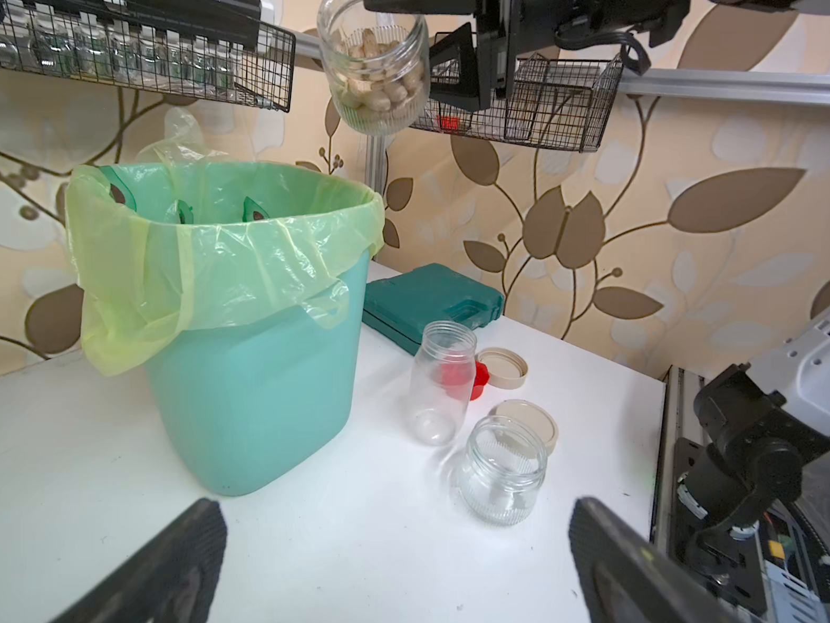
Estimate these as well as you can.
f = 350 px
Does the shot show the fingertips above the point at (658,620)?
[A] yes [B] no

[A] yes

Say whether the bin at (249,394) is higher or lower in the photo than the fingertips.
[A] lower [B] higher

[B] higher

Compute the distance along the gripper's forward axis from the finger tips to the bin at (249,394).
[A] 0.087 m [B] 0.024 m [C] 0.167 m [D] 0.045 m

[C] 0.167 m

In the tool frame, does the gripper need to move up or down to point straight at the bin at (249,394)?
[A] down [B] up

[A] down

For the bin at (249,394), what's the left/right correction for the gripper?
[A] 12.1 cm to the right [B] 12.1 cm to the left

[B] 12.1 cm to the left

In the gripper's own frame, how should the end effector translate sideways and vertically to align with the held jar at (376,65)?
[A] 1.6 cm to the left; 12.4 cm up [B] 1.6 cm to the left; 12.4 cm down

[A] 1.6 cm to the left; 12.4 cm up

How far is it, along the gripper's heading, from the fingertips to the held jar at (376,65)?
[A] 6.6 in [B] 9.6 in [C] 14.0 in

[B] 9.6 in

